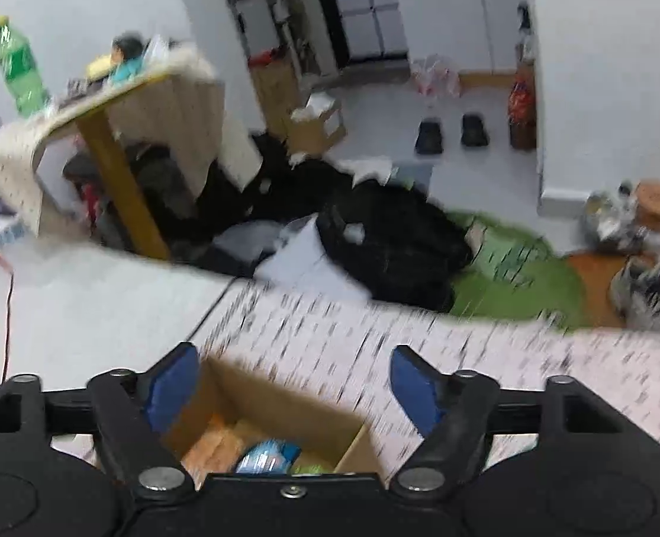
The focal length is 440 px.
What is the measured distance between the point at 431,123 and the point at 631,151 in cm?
87.4

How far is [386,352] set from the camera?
423mm

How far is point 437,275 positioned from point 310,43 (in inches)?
98.05

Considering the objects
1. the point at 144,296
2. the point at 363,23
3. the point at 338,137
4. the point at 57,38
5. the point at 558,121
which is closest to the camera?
the point at 144,296

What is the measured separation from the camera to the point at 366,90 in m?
2.55

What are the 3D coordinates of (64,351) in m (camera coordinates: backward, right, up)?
(-0.529, -0.367, -0.121)

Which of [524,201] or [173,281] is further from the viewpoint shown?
[524,201]

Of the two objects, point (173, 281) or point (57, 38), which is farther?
point (57, 38)

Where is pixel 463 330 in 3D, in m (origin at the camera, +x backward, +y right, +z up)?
(-0.416, 0.131, -0.061)

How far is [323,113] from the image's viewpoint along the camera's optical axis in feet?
6.05

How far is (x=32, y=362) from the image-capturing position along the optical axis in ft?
1.70

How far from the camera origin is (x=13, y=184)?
0.63 metres

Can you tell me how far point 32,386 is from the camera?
0.08 m

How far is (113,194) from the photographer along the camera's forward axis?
0.96 meters

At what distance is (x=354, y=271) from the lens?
1.04 metres

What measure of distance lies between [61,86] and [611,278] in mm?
1869

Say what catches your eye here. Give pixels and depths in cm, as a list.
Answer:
- box [269,408]: 33.8 cm

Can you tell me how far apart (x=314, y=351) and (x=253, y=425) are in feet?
0.35
